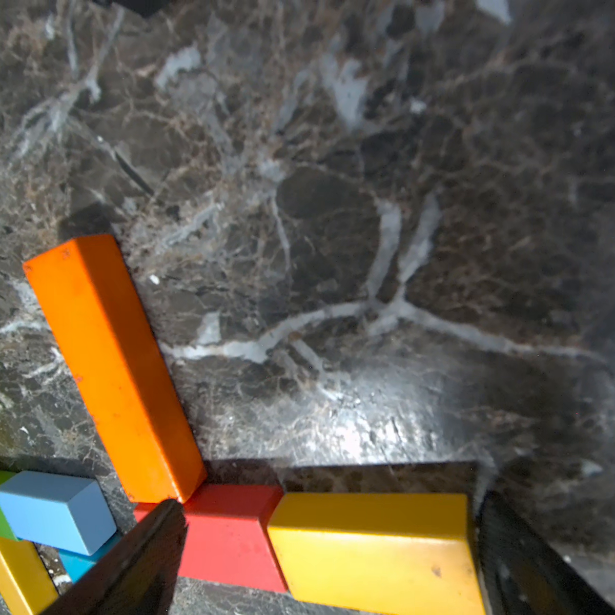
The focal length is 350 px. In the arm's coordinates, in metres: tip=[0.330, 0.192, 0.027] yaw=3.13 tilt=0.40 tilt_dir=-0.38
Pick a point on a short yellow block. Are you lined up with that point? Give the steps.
Short yellow block: at (374, 549)
Going straight down, the gripper lands at: (348, 471)
Gap right in the image ≈ 0.013 m
Gap up in the image ≈ -0.011 m
Image right, in the arm's axes = (cos(yaw), sin(yaw)) = (cos(3.13), sin(3.13)) = (-1.000, 0.012)
Image up, in the arm's axes = (-sin(yaw), cos(yaw)) = (-0.012, -1.000)
Move = gap right · image right + gap up · image up = 0.013 · (-1.000, 0.012) + (-0.011) · (-0.012, -1.000) = (-0.013, 0.011) m
Target = tip + move = (0.330, 0.192) + (-0.013, 0.011) = (0.317, 0.203) m
Distance to move = √((-0.013)² + 0.011²) = 0.017 m
Lined up (within 0.02 m)? 0.017 < 0.02, so yes
